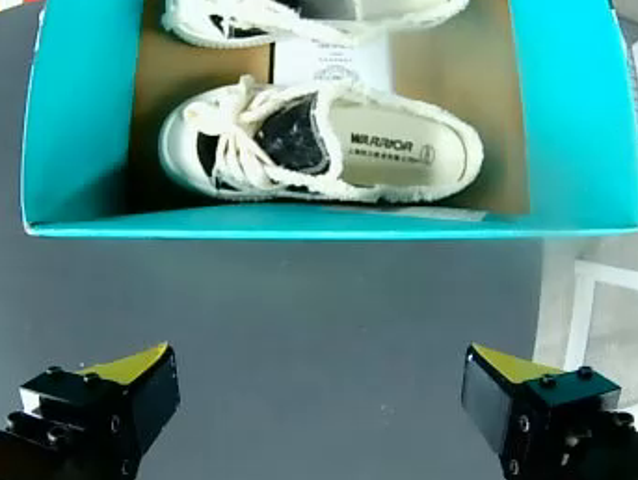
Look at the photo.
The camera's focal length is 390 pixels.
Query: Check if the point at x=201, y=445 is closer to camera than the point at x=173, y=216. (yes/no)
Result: No
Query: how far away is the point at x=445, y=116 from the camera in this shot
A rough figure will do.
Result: 29 centimeters
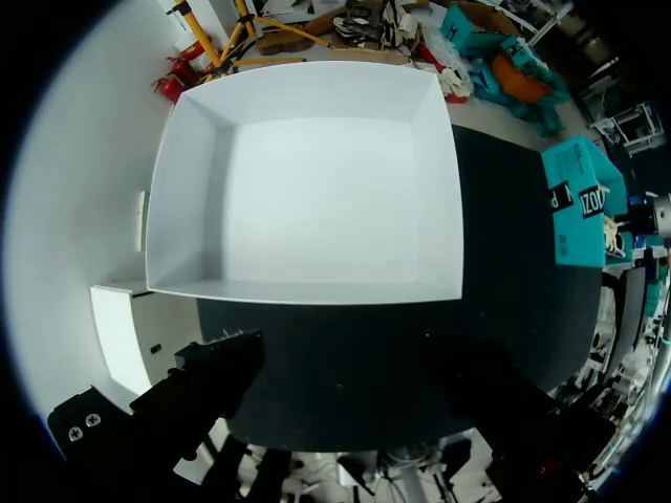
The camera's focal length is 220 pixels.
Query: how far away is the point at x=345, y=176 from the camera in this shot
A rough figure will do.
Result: 34 centimeters
